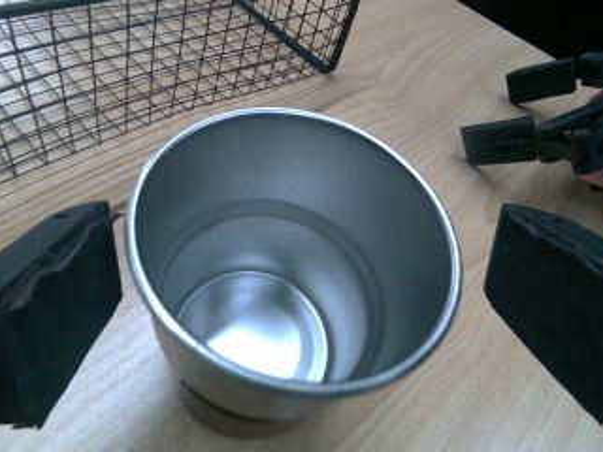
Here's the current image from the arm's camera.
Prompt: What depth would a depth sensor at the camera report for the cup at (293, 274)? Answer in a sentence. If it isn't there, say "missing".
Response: The distance from the camera to the cup at (293, 274) is 159 mm.

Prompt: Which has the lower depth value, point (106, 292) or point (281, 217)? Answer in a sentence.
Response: In the depth comparison of point (106, 292) and point (281, 217), the closer one is point (106, 292).

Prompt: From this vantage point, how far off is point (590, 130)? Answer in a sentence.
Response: The camera's distance to point (590, 130) comes out to 203 mm.

